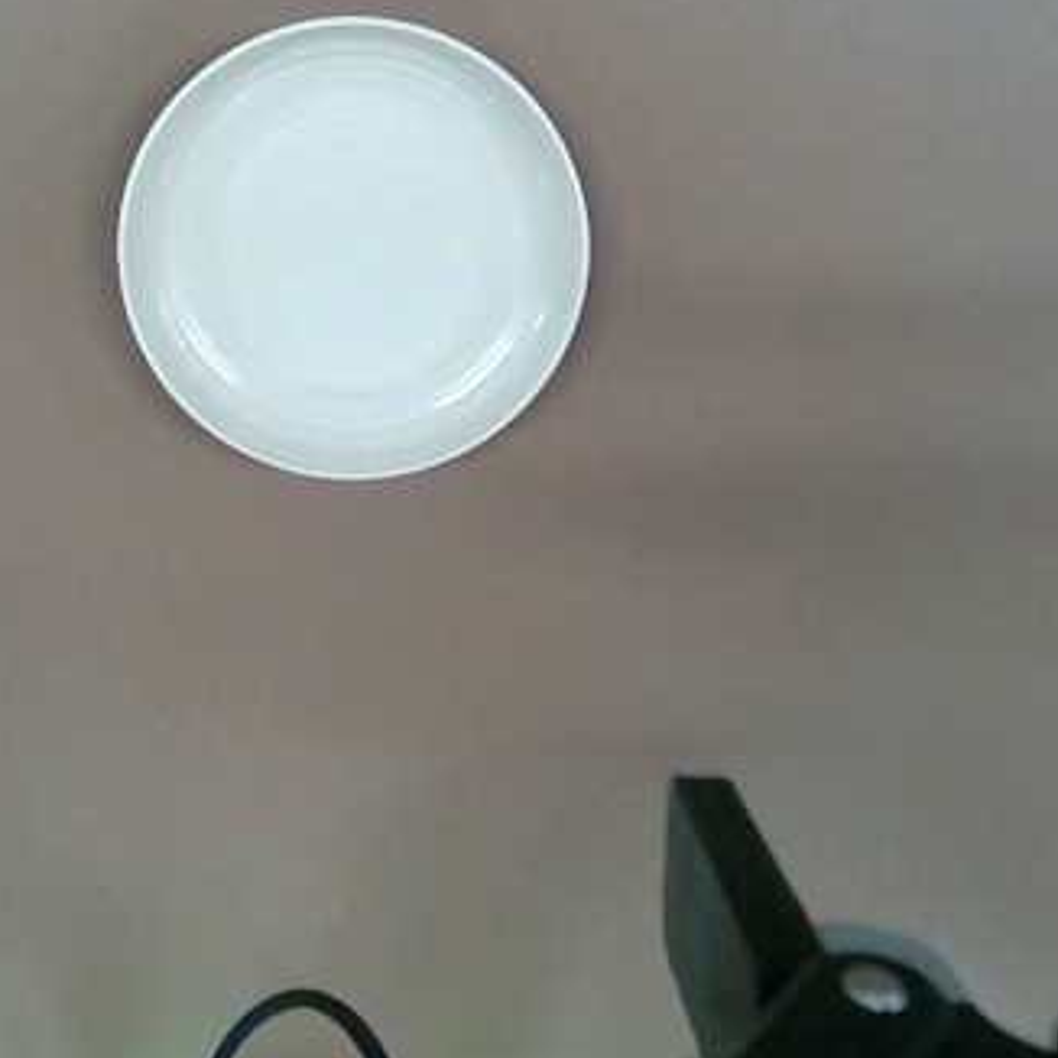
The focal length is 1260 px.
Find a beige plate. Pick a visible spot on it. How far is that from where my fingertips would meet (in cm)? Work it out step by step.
Where the fingertips would meet: at (308, 803), depth ≈ 16.4 cm
Beige plate: at (355, 248), depth ≈ 55.2 cm
Ahead = object depth - fingertip depth = 55.2 - 16.4 = 38.8 cm
Right of the fingertips ≈ -0.5 cm
Down from the fingertips ≈ -10.2 cm
Distance = √(ahead² + right² + down²) = √(38.8² + (-0.5)² + (-10.2)²) = 40.1 cm
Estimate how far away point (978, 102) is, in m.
0.55
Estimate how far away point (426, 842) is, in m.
0.64
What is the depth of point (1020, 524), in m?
0.60
